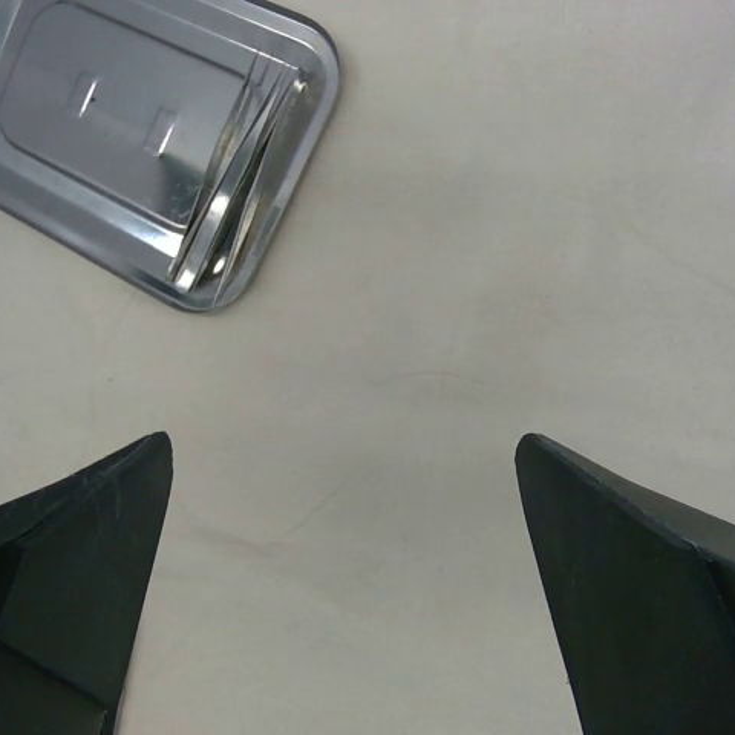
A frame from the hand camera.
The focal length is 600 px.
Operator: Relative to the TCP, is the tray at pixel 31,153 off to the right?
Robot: No.
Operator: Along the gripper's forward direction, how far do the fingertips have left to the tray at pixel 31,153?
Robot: 24.7 cm from the fingertips.
